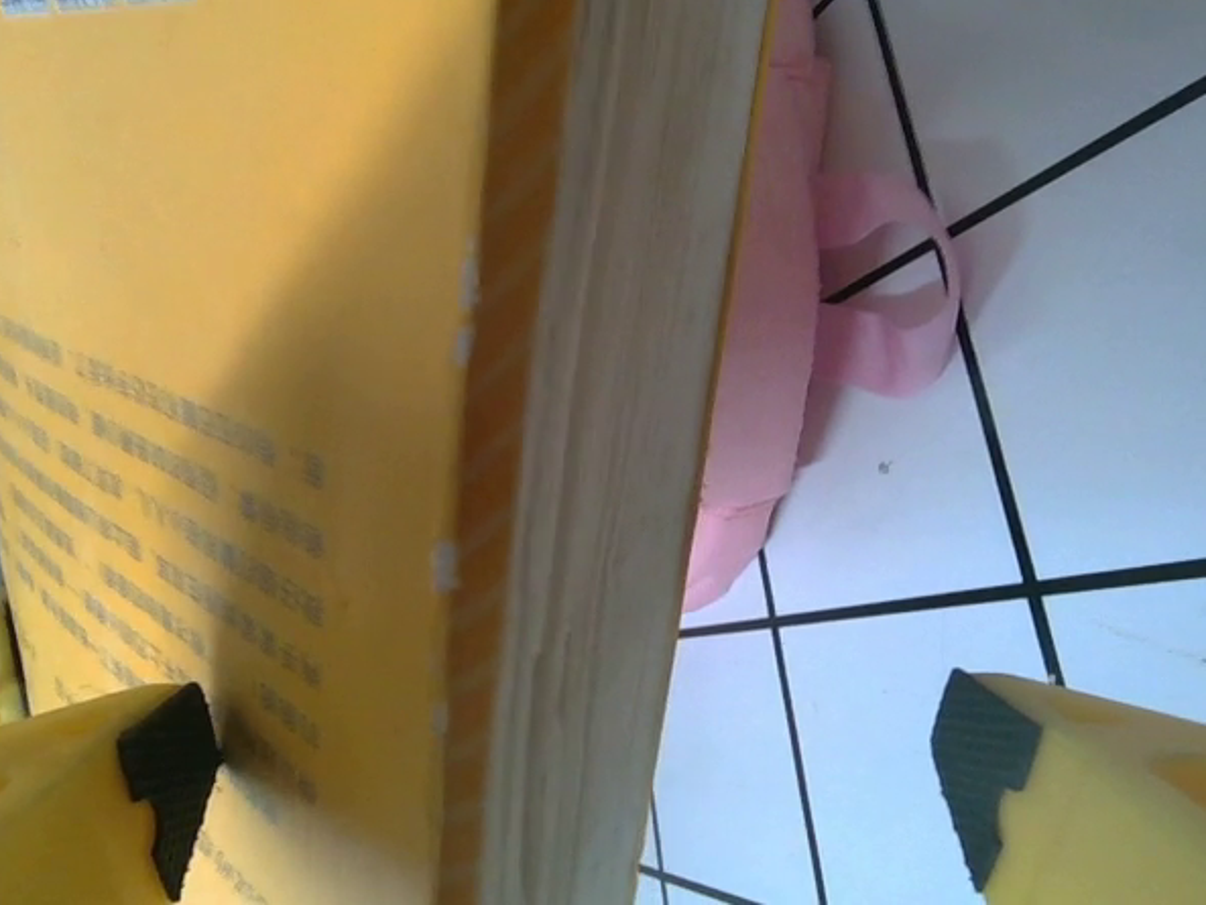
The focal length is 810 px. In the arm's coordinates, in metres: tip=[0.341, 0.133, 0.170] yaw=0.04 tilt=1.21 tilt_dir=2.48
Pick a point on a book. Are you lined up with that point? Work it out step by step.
Book: pixel (340, 228)
Where the gripper would land, going straight down: (572, 722)
Offset right in the picture ≈ 0.026 m, after correcting for the viewing angle (in raw pixels, the point is left of the landing spot)
Offset up in the picture ≈ 0.044 m
Picture right, in the arm's axes = (cos(yaw), sin(yaw)) = (cos(0.04), sin(0.04)) = (0.999, 0.040)
Picture up, in the arm's axes = (-sin(yaw), cos(yaw)) = (-0.040, 0.999)
Move = offset right * picture right + offset up * picture up = 0.026 * (0.999, 0.040) + 0.044 * (-0.040, 0.999) = (0.024, 0.045) m
Target = tip + move = (0.341, 0.133) + (0.024, 0.045) = (0.365, 0.178) m
Length of the move = sqrt(0.024^2 + 0.045^2) = 0.051 m
Lined up (within 0.02 m)? 0.051 >= 0.02, so no
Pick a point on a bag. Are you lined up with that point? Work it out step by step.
Bag: pixel (784, 340)
Where the gripper would land, going straight down: (572, 722)
Offset right in the picture ≈ -0.103 m, after correcting for the viewing angle (in raw pixels, the point is right of the landing spot)
Offset up in the picture ≈ 0.089 m
Picture right, in the arm's axes = (cos(yaw), sin(yaw)) = (cos(0.04), sin(0.04)) = (0.999, 0.040)
Picture up, in the arm's axes = (-sin(yaw), cos(yaw)) = (-0.040, 0.999)
Move = offset right * picture right + offset up * picture up = -0.103 * (0.999, 0.040) + 0.089 * (-0.040, 0.999) = (-0.106, 0.085) m
Target = tip + move = (0.341, 0.133) + (-0.106, 0.085) = (0.235, 0.218) m
Length of the move = sqrt((-0.106)^2 + 0.085^2) = 0.136 m
Lined up (within 0.02 m)? 0.136 >= 0.02, so no
